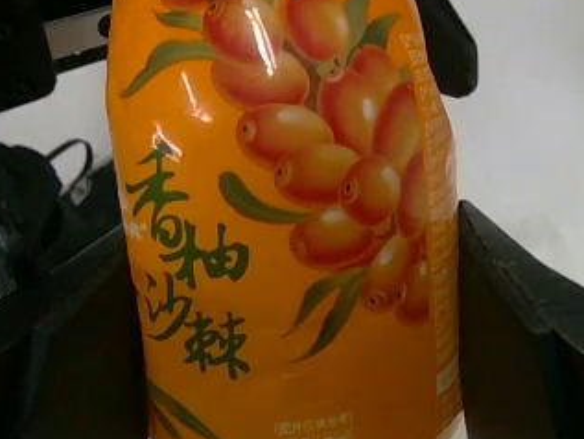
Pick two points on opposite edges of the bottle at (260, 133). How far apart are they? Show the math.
Physical size ≈ 5.1 cm
Endpoints: (115, 153), (442, 110)
Size in pixels = √((442 - 115)² + (153 - 110)²) = 330 px
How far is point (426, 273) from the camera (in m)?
0.114
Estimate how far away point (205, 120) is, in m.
0.102
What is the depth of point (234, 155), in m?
0.102
